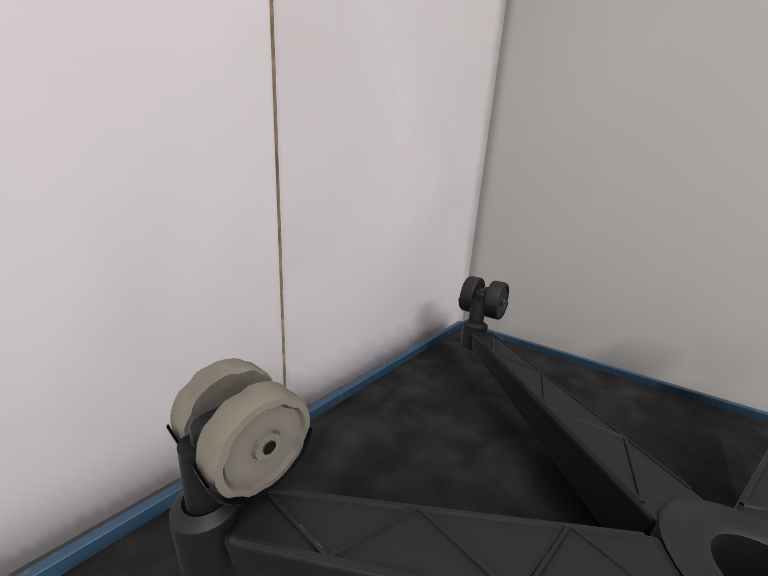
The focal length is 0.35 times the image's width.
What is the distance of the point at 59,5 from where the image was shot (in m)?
0.15

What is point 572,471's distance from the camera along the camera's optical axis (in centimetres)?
22.7

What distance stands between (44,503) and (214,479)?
0.588ft

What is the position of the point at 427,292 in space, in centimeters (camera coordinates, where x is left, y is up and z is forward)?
(-7.7, -0.8, 52.0)

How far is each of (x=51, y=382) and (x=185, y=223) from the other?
0.12 meters

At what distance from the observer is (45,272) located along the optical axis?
167 millimetres

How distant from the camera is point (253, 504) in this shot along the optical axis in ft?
0.48

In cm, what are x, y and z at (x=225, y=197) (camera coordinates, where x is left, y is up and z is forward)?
(12.5, 7.2, 23.1)

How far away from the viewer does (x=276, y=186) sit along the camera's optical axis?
0.26 metres

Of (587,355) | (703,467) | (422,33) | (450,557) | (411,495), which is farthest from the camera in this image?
(587,355)

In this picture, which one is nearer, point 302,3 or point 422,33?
point 302,3

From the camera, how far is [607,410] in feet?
1.17

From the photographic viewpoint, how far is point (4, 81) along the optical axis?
0.14 meters

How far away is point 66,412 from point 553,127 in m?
0.69

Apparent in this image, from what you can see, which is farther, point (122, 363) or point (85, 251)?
point (122, 363)

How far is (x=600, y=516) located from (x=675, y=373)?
402 mm

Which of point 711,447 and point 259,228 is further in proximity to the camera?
point 711,447

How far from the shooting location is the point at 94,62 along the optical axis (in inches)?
6.46

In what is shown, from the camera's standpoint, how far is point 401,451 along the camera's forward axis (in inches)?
10.89

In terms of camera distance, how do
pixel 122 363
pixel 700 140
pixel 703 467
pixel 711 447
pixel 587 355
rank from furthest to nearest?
pixel 587 355 > pixel 700 140 > pixel 711 447 > pixel 703 467 > pixel 122 363

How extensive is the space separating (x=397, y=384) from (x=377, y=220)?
215 millimetres

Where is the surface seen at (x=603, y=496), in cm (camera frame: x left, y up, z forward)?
(-15.1, -14.3, 20.1)

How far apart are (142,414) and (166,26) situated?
265 millimetres
